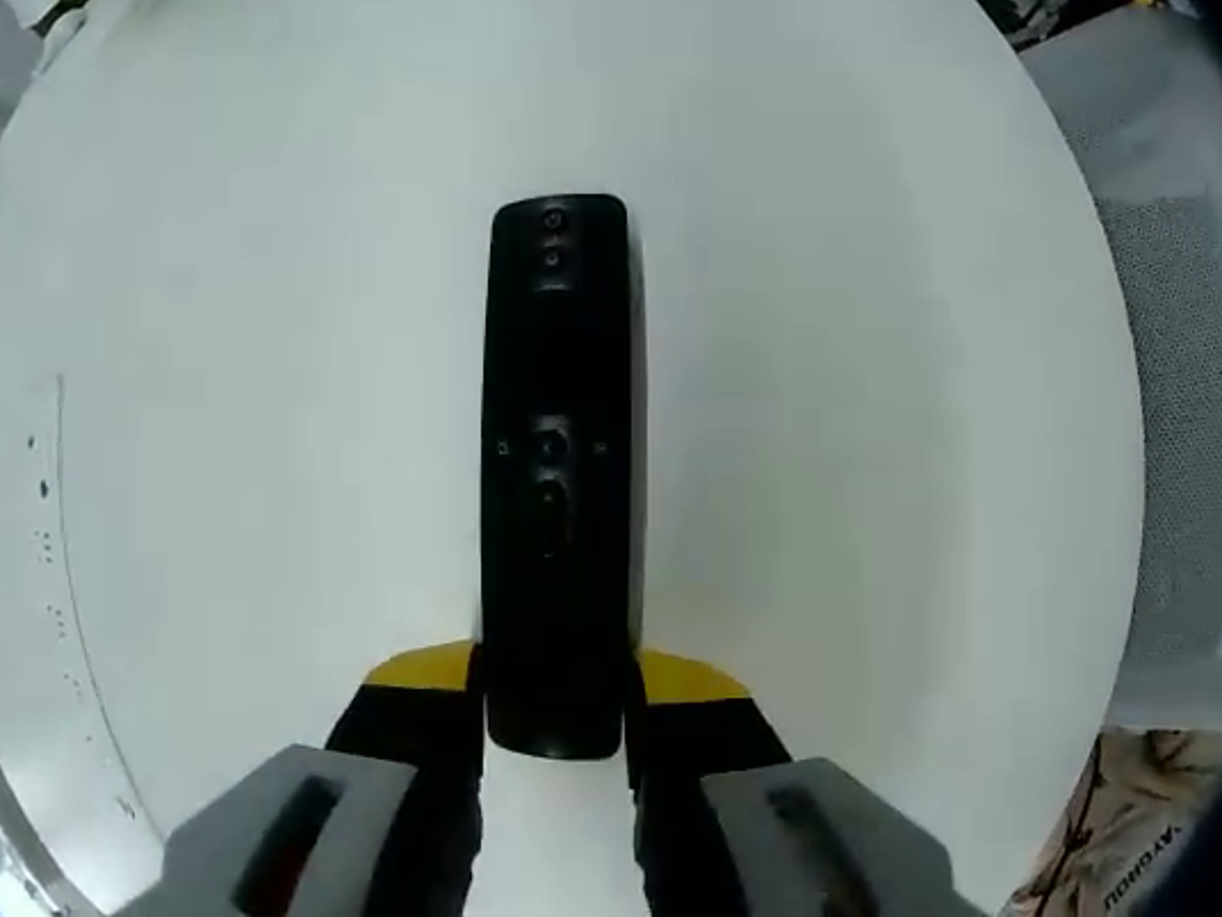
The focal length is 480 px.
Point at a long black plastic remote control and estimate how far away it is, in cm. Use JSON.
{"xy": [559, 306], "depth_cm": 11.7}
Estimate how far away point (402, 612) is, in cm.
13.6
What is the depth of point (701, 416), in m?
0.136
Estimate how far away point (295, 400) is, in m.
0.144
